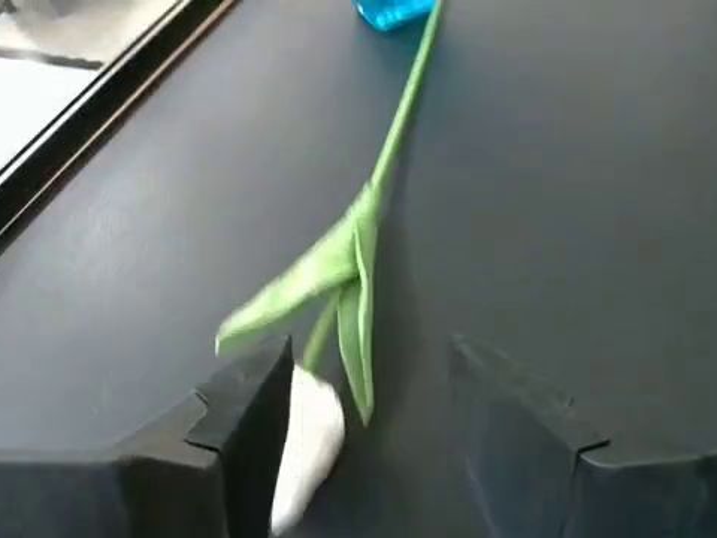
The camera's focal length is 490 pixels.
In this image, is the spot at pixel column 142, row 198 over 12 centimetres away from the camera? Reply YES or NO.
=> YES
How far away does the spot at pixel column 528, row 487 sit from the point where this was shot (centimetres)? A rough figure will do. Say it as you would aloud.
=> seven centimetres
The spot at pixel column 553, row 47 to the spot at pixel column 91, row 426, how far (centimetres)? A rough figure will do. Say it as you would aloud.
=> twenty-nine centimetres
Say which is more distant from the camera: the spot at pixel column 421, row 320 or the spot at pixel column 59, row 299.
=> the spot at pixel column 59, row 299
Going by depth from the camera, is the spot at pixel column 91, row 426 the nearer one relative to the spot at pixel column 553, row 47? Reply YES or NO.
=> YES
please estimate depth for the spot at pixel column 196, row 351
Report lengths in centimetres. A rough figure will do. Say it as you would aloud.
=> twenty centimetres
